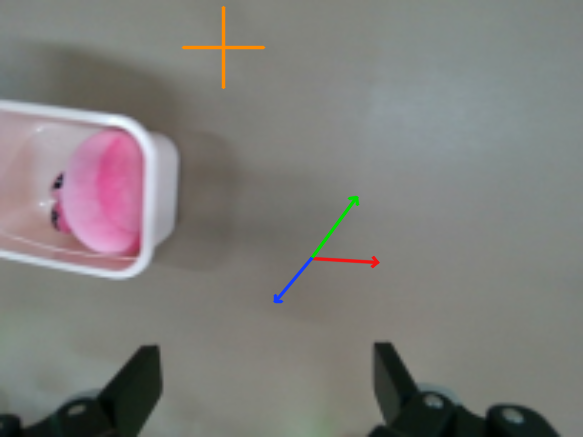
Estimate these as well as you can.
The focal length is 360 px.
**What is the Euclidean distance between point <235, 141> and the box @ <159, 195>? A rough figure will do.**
16 centimeters

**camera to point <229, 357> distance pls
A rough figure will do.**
70 centimeters

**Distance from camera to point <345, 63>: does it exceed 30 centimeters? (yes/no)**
yes

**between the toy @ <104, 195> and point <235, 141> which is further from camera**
point <235, 141>

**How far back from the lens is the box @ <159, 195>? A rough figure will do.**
54 centimeters

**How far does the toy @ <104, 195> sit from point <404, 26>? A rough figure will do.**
50 centimeters

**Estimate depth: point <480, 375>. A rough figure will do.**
64 centimeters

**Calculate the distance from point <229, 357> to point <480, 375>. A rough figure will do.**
46 centimeters

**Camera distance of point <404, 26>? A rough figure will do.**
53 centimeters

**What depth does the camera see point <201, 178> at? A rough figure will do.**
63 centimeters

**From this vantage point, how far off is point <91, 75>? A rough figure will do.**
62 centimeters

